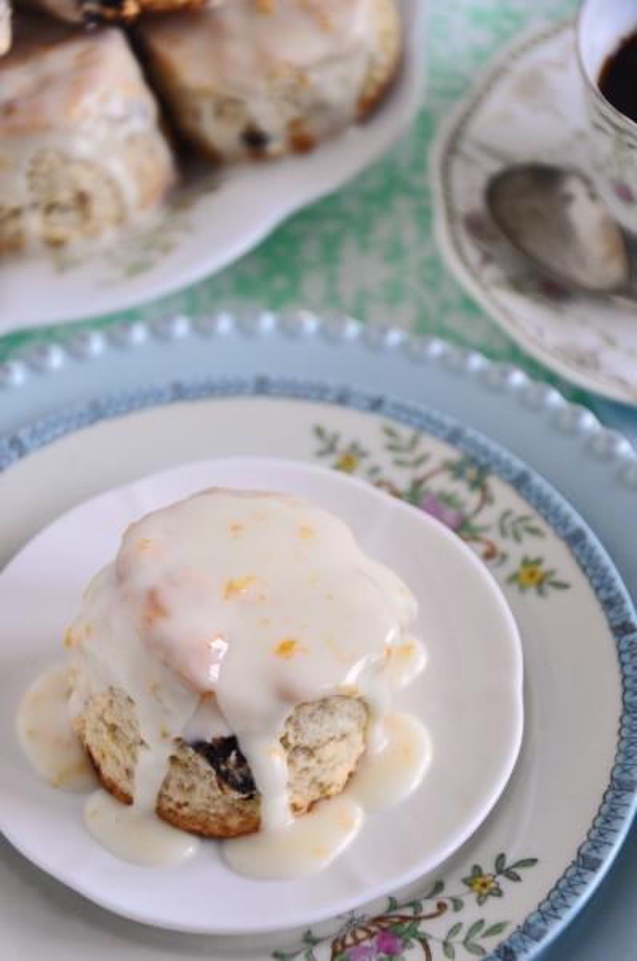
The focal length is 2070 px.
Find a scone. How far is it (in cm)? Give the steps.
Pixel: (234, 662)
Edge pixels: (135, 803), (333, 518)
Span in pixels = sqrt((333 - 135)**2 + (803 - 518)**2) = 347 px
Real span ~ 7.0 cm
Depth = focal length * real span / span in pixels = 2070 * 7.0 / 347 = 41.8 cm
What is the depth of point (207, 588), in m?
0.42
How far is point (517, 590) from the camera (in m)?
0.46
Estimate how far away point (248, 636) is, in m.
0.41
